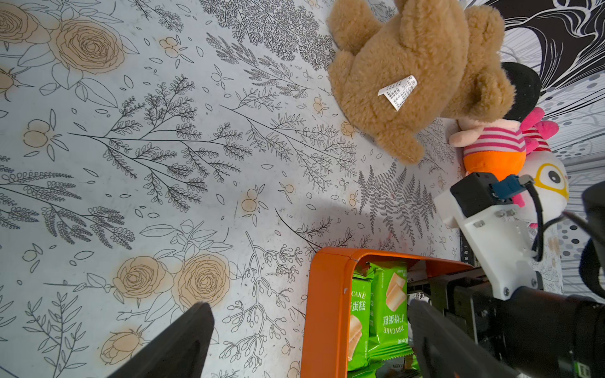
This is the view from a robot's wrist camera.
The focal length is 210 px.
- How deep is the brown teddy bear at <419, 45> relative to the fingertips, in the gripper's pointing direction in mm?
- 148 mm.
- Does reaching the storage box at <335, 263> mean moving the hand left or right?
- Right.
- In the approach direction, what's the distance between the fingertips and the storage box at <335, 263> in mm?
- 72 mm.
- What's the sideways correction so the jaws line up with the brown teddy bear at <419, 45> in mm?
- Right: 95 mm.
- As seen by the hand camera, should the hand move up or down to line up on the brown teddy bear at <419, 45>?
- Up.
